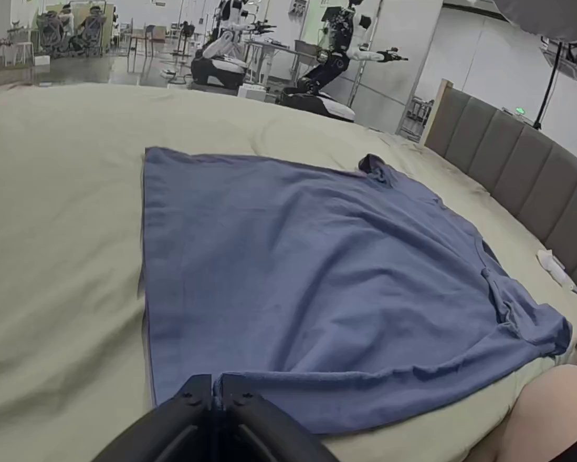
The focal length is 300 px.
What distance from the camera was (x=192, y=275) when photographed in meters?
0.249

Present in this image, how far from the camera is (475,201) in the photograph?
0.904 m

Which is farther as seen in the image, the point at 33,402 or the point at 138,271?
the point at 138,271

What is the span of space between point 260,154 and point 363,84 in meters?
3.449

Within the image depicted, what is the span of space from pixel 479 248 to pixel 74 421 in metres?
0.632

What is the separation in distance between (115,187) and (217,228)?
147 mm

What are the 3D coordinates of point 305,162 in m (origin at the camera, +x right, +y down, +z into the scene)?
(0.038, -0.136, 0.594)

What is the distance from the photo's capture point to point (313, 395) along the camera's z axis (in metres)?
0.187

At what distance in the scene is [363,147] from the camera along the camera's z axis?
0.888m

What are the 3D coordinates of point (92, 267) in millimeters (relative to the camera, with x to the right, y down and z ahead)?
(-167, 30, 216)

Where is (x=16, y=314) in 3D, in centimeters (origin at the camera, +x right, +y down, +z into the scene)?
(-19.9, 6.1, 15.1)

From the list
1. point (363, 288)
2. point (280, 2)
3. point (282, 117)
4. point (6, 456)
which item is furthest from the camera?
point (280, 2)

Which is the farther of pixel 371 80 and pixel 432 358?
pixel 371 80

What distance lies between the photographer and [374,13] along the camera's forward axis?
118.28 inches

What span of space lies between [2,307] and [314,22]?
471.8cm

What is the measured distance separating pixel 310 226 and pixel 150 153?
26.7cm

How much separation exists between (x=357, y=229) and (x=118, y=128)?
1.537 feet

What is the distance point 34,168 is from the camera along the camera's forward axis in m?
0.305

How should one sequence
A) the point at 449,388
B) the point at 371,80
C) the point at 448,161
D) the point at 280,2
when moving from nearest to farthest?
the point at 449,388 < the point at 448,161 < the point at 371,80 < the point at 280,2

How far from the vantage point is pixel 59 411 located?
0.389ft

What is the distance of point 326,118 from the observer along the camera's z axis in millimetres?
1151

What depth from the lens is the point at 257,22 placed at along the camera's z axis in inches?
137.15

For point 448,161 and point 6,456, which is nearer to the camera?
point 6,456
